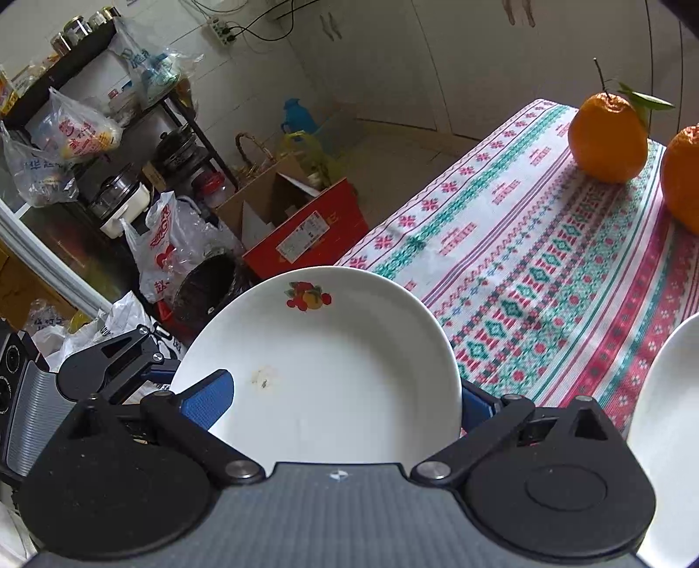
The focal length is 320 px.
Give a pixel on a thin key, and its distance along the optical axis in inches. not in this picture
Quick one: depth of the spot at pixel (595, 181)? around 8.3 in
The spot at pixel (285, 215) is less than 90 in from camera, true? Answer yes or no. yes
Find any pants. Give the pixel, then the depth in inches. no pants in view
